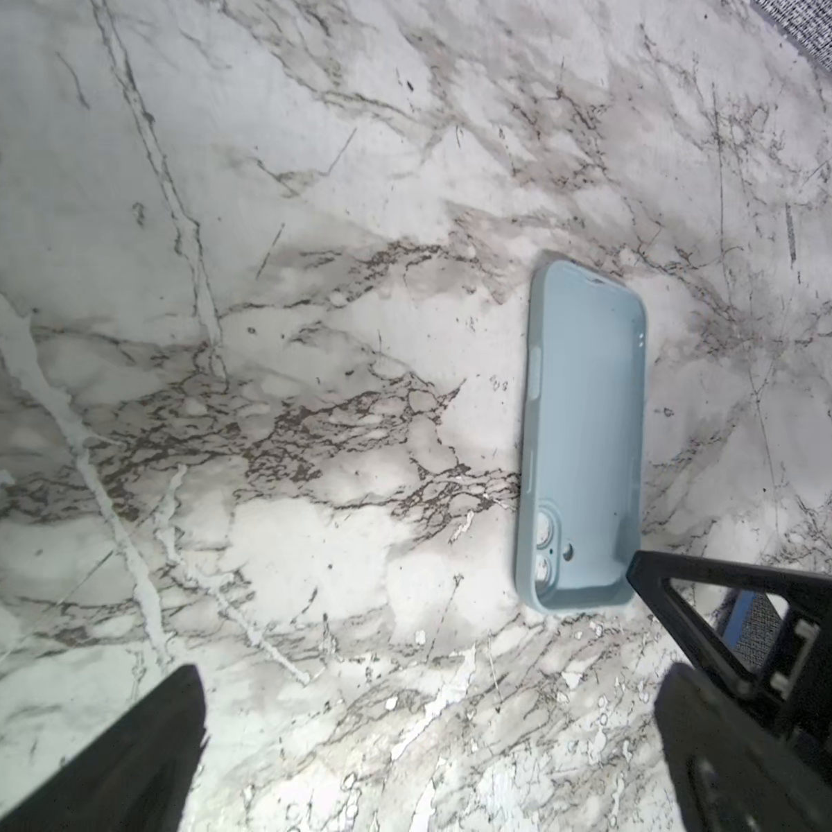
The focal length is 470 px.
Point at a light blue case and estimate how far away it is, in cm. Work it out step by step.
Position in the image: (586, 316)
Edges: (574, 610), (592, 272)
Span in the image = √((592 - 574)² + (610 - 272)²) = 338 px
Real span ≈ 15.7 cm
Depth = focal length × real span / span in the image = 470 × 15.7 / 338 = 21.8 cm
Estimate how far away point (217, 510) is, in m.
0.147
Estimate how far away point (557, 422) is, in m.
0.222
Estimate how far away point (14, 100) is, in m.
0.127
